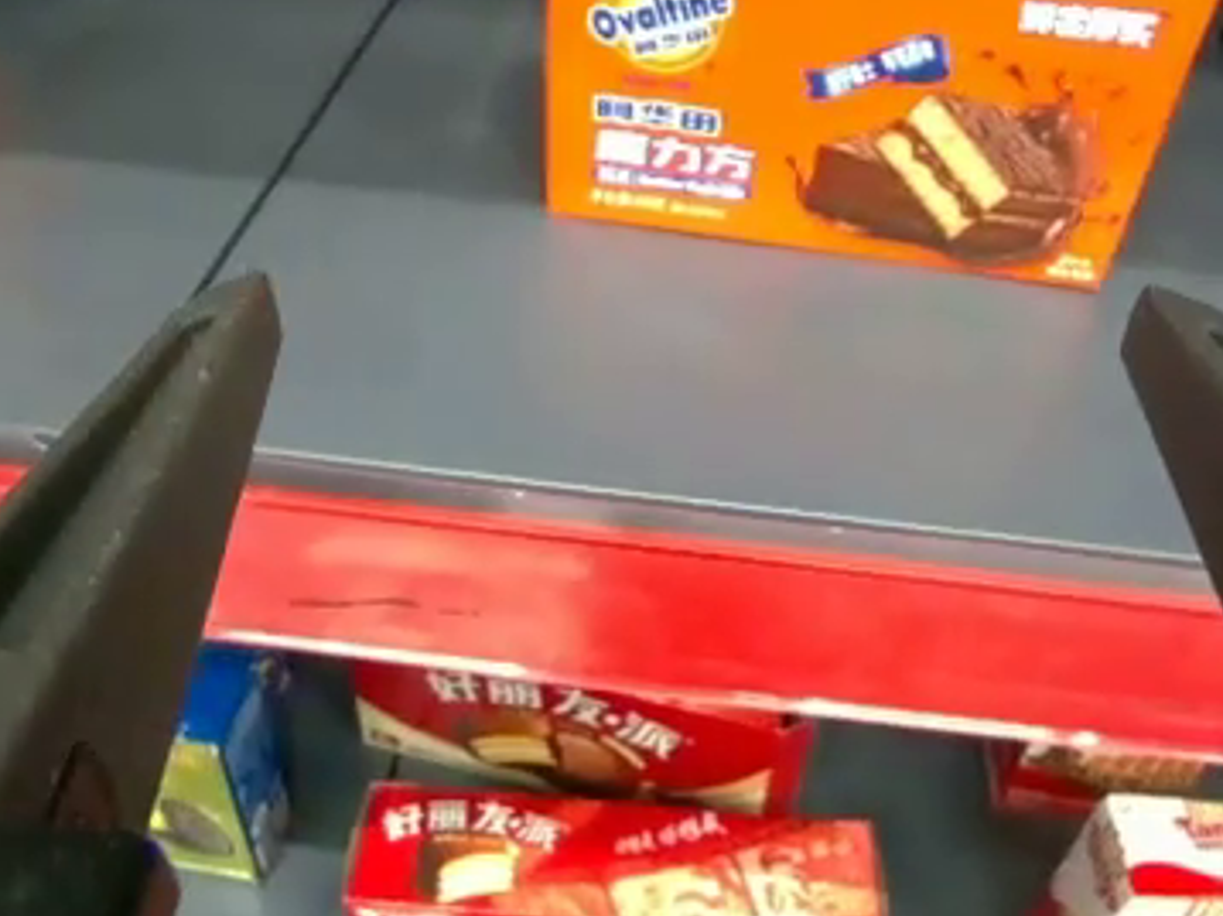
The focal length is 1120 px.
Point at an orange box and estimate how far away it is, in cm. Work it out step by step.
Location: (866, 73)
Edges: (548, 40), (1169, 109)
Apparent span = √((1169 − 548)² + (109 − 40)²) = 625 px
True span ≈ 15.5 cm
Distance from the camera = focal length × true span ÷ apparent span = 1120 × 15.5 ÷ 625 = 27.8 cm
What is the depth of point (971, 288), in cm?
30.6
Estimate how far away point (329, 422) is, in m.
0.26
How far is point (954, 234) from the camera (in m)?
0.30
